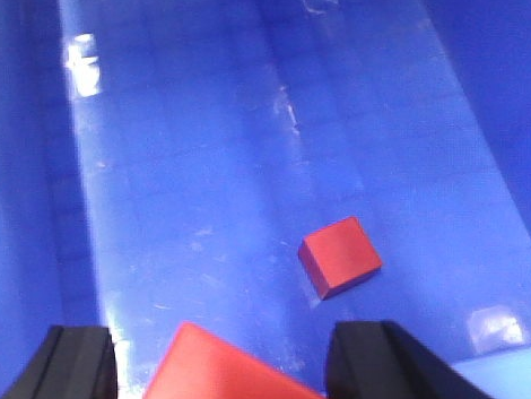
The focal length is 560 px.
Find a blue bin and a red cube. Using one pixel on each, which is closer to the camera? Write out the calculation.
Blue bin: pixel (112, 140), depth ~ 41.0 cm
Red cube: pixel (338, 256), depth ~ 35.2 cm
Comparison: 35.2 < 41.0
Answer: red cube
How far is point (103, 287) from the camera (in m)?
0.37
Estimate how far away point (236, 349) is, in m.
0.10
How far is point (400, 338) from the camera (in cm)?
10.4
